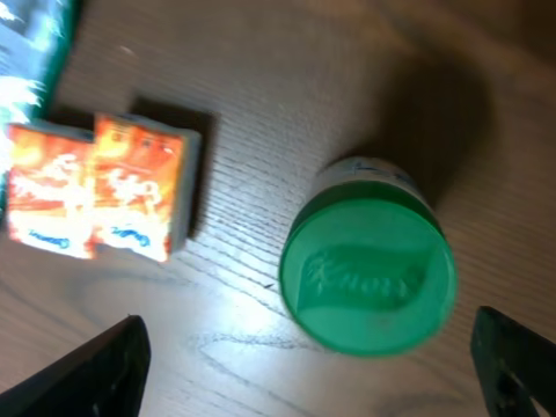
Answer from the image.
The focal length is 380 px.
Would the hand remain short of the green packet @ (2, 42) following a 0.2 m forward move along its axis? nope
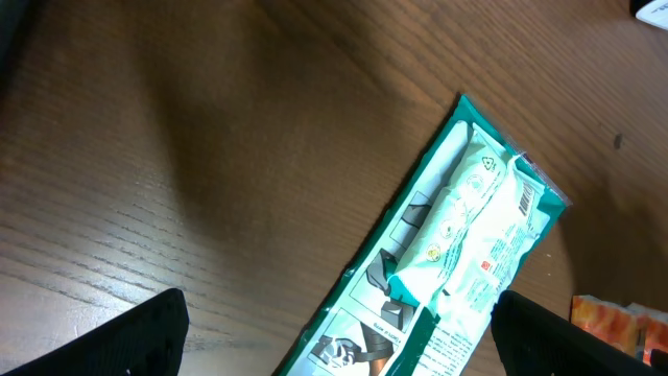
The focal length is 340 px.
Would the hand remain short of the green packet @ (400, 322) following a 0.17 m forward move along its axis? nope
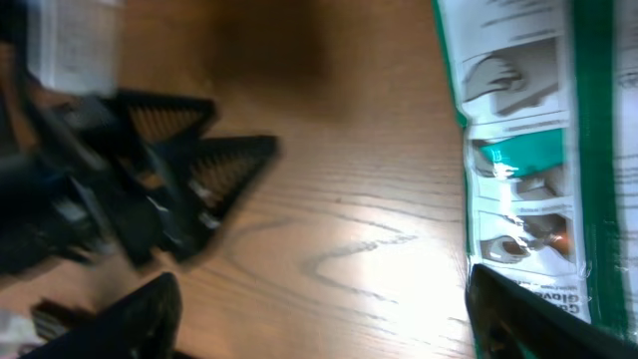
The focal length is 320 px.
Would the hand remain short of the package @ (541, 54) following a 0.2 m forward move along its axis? nope
